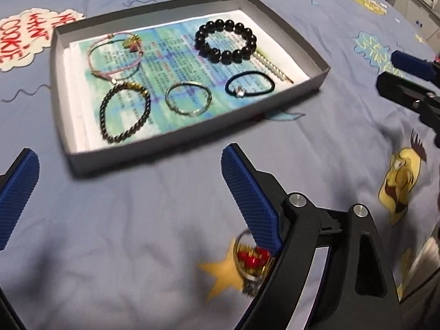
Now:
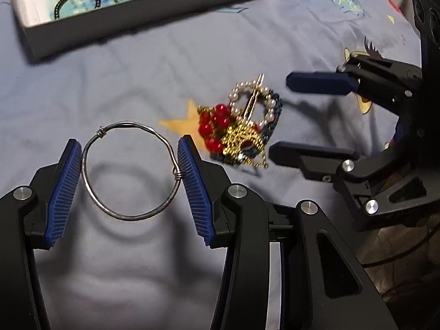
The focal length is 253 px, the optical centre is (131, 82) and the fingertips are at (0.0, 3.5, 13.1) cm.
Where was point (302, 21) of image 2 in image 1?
[356, 126]
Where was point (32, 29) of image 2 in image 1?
[78, 155]
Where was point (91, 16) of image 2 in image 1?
[142, 143]
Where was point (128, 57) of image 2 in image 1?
[177, 187]
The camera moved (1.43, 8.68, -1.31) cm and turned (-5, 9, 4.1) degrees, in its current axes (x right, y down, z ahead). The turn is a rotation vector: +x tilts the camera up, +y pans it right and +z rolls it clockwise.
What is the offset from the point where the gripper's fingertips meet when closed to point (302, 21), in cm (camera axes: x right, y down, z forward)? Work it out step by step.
Same point in image 1: (356, 126)
Lens distortion: too large to triangulate
Depth: about 24.8 cm
Right of the camera: about 20.8 cm
Down from the camera: about -7.4 cm
Offset = (right, down, depth) - fingertips = (20.8, -7.4, 24.8) - (0.0, 3.5, 13.1) = (20.8, -10.9, 11.7) cm
Would closing now pinch that exact spot? no
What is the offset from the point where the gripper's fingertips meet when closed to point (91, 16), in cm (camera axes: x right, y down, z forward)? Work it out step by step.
Same point in image 1: (142, 143)
Lens distortion: small
Without the rotation = (142, 143) rotated by (5, -9, -4.1) degrees = (106, 121)
Disparity in y = 121 - 16 = 105 px
Pixels from centre = 121 - 82 = 39 px
Depth = (focal length * move down - pixels from centre * move ahead) / disparity = (253 * 8.68 - 39 * (-1.31)) / 105 = (2196.04 - (-51.09)) / 105 = 2247.13 / 105 = 21.4 cm
Right of the camera: about -3.4 cm
Down from the camera: about -5.8 cm
Offset = (right, down, depth) - fingertips = (-3.4, -5.8, 21.4) - (0.0, 3.5, 13.1) = (-3.4, -9.3, 8.3) cm
Would closing now pinch that exact spot? no
